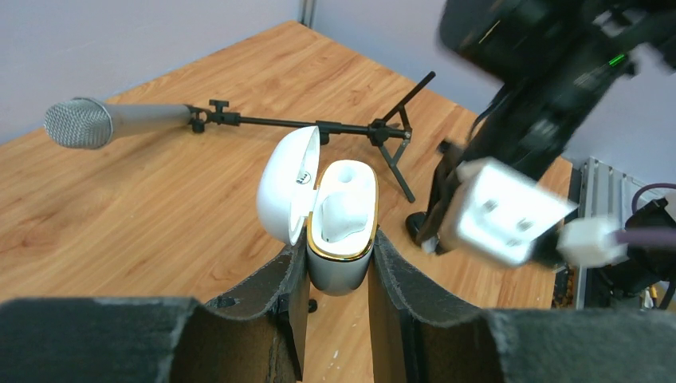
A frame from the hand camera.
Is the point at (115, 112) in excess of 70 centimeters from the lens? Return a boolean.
False
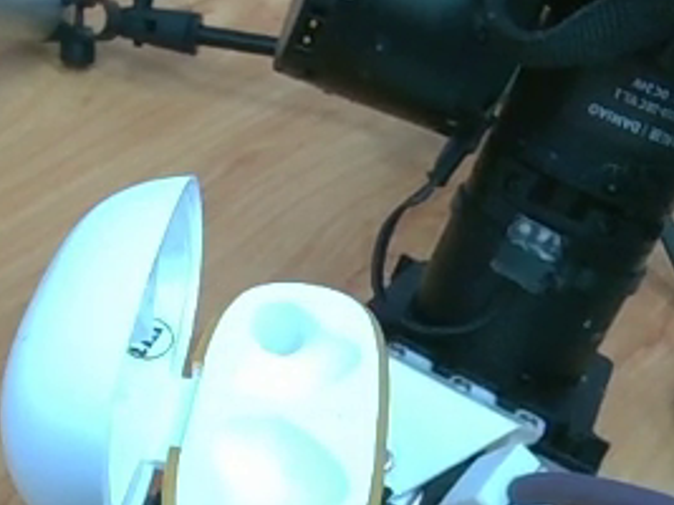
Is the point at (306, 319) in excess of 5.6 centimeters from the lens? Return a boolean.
True
